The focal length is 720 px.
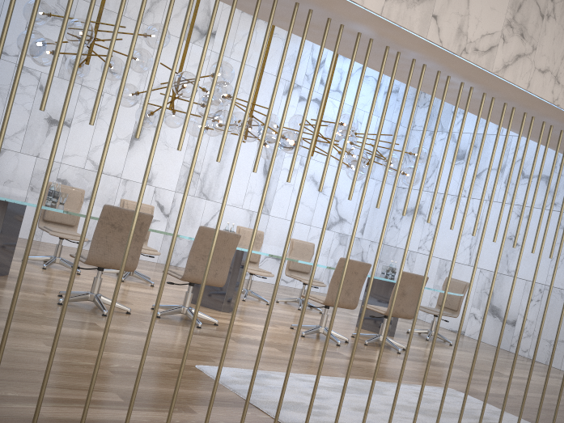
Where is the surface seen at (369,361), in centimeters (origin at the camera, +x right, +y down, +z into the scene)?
(93, 160, 765)

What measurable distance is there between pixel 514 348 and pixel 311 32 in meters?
8.95

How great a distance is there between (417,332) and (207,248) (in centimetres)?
514

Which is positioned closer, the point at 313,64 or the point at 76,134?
the point at 76,134

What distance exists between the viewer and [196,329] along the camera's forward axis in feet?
23.1

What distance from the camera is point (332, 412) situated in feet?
16.5

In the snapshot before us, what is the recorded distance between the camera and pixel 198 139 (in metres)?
3.78

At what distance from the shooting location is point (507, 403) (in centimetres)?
724

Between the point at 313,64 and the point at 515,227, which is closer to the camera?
the point at 515,227

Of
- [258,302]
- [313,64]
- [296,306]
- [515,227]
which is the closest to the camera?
[258,302]

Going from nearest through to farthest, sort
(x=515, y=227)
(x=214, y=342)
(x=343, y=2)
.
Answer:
(x=343, y=2)
(x=214, y=342)
(x=515, y=227)

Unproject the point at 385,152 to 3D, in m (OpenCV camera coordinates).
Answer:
(2.15, -1.23, 14.83)

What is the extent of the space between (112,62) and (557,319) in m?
8.01

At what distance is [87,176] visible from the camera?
37.4ft

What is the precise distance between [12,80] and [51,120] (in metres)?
0.80

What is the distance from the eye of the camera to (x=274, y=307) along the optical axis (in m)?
10.2

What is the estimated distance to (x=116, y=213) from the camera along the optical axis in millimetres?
6561

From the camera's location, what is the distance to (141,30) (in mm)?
11557

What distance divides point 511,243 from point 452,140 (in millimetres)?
2627

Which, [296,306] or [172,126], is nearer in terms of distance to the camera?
[172,126]

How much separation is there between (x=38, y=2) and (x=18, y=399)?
203 centimetres

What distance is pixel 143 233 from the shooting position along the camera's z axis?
6.78 meters

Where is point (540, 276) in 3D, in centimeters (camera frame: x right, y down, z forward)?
(434, 108, 1196)
